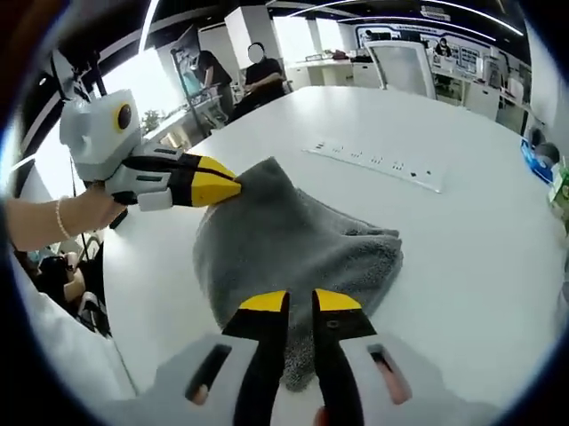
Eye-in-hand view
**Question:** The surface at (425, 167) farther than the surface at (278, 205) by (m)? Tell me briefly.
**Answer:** About 0.094 m.

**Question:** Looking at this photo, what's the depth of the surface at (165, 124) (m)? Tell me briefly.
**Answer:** 1.855 m, roughly.

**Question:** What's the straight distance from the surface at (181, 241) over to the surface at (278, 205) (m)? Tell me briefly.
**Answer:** 0.216 m or so.

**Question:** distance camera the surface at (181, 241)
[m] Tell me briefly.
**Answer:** I'd say 0.279 m.

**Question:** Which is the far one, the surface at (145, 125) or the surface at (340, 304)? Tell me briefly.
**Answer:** It would be the surface at (145, 125).

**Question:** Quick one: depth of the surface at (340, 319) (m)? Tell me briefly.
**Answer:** Roughly 0.077 m from the viewpoint.

